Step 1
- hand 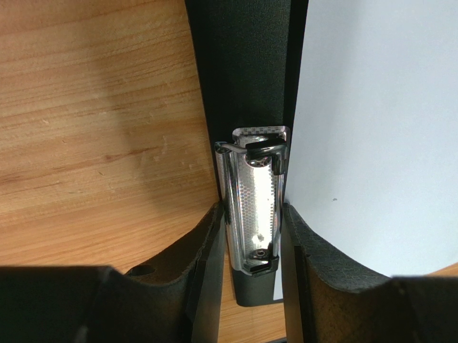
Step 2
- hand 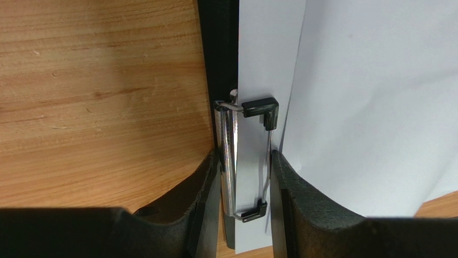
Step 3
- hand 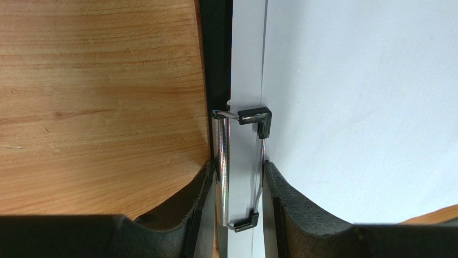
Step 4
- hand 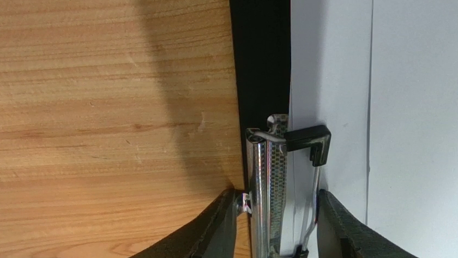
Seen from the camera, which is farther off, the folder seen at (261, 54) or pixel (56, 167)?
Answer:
pixel (56, 167)
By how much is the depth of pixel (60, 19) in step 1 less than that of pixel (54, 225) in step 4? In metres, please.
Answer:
0.08 m
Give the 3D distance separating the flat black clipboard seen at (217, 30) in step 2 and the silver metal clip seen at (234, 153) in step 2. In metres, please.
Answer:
0.06 m
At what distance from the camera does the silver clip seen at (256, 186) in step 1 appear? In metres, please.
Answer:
0.14 m
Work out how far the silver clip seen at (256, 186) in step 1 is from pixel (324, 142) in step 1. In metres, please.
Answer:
0.04 m
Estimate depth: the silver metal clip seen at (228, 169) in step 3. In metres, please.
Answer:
0.15 m
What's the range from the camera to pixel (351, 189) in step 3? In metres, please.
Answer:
0.22 m
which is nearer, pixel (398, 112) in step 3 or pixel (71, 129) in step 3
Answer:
pixel (71, 129) in step 3
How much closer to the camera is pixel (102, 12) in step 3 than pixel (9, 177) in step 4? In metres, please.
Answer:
0.06 m
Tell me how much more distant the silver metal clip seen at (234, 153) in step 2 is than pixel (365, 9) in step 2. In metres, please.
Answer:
0.03 m
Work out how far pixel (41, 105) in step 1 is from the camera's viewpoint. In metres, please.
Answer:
0.11 m
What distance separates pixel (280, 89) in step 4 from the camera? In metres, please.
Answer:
0.11 m
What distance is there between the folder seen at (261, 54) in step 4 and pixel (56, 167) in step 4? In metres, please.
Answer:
0.09 m
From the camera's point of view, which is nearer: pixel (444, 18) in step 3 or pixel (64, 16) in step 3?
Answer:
pixel (64, 16) in step 3
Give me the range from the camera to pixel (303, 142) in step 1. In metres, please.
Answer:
0.13 m
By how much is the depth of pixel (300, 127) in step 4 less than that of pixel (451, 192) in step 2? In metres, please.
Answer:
0.15 m
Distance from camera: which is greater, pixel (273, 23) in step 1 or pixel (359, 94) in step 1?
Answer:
pixel (359, 94) in step 1
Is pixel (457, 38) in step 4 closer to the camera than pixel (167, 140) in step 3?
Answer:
yep
